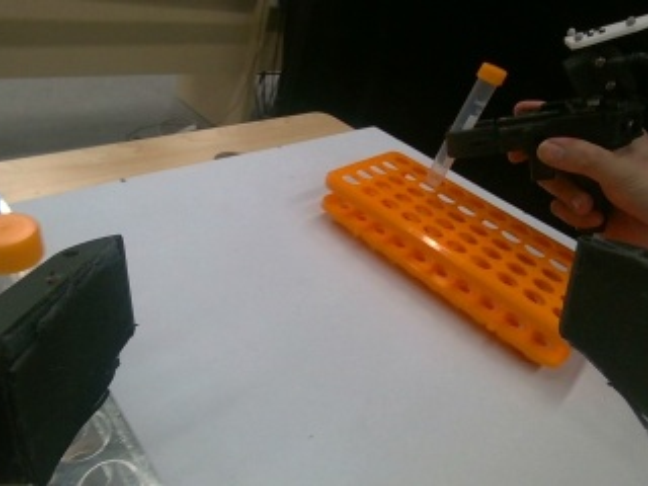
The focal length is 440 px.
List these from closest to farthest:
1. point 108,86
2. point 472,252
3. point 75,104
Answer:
1. point 472,252
2. point 75,104
3. point 108,86

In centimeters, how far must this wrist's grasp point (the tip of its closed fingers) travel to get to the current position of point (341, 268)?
26.9

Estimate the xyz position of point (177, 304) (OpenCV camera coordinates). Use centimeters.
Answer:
(-10.2, 4.3, 29.9)

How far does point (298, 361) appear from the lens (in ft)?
0.95

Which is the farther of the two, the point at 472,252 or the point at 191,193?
the point at 191,193

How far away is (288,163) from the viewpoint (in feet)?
1.65

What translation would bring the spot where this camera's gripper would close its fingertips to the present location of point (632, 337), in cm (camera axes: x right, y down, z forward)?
(4.9, 1.4, -3.5)

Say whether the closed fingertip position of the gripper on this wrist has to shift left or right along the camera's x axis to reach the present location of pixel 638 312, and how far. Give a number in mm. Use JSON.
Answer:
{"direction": "right", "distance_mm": 49}

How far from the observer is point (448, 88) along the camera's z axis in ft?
3.99

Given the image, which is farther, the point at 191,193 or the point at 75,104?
the point at 75,104

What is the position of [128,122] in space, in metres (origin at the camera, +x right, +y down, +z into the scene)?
(-0.880, -0.542, 1.925)

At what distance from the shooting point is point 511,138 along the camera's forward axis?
0.37 m

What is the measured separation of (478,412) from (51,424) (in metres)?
0.29

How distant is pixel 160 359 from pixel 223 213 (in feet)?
0.55

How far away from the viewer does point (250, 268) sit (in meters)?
0.35

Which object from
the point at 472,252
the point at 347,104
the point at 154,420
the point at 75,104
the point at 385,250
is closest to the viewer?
the point at 154,420

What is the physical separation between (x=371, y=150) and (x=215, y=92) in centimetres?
160.4

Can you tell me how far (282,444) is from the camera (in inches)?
9.52

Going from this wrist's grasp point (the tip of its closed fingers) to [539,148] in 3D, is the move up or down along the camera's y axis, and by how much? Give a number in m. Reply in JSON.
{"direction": "up", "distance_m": 0.076}

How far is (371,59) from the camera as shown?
1399mm

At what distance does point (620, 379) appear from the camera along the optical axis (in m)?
0.08

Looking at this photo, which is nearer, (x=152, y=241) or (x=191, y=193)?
(x=152, y=241)

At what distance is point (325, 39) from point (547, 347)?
4.317 feet

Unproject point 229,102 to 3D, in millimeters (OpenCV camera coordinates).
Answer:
(-421, -626, 1933)

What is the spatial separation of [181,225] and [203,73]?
1.55m

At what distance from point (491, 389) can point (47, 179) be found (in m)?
0.42

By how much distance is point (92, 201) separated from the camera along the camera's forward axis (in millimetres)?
362
